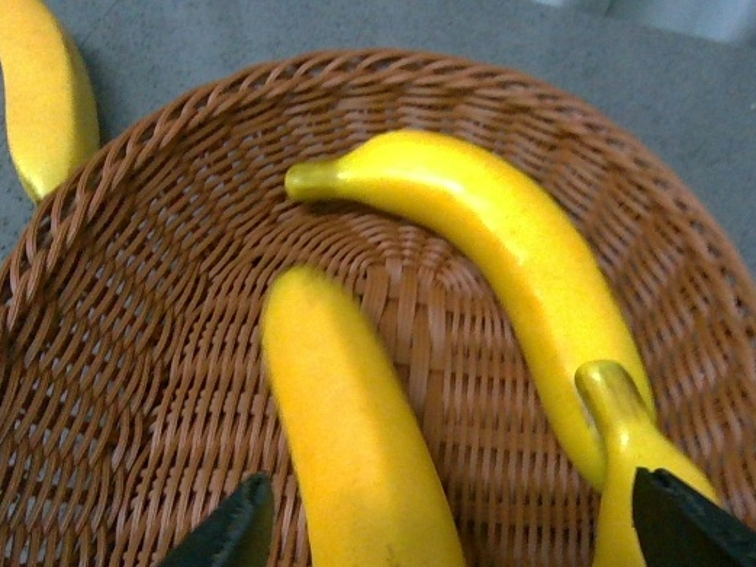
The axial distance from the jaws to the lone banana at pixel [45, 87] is 21.3 centimetres.
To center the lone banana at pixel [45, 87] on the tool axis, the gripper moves 16.6 centimetres to the left and 4.5 centimetres up.
